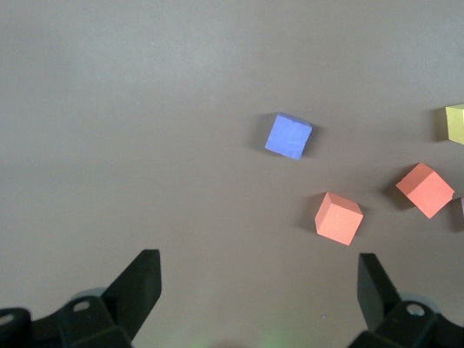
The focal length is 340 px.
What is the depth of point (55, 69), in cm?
58.8
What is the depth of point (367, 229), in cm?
63.5
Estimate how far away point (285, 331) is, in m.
0.675
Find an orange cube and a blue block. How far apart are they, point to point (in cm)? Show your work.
Orange cube: at (339, 217), depth ≈ 56.5 cm
Blue block: at (290, 132), depth ≈ 54.3 cm
Difference in the image plane ≈ 16.4 cm
Depth difference = 56.5 − 54.3 = 2.2 cm
Total distance = √(difference in the image plane² + depth difference²) = √(16.4² + 2.2²) = 16.5 cm
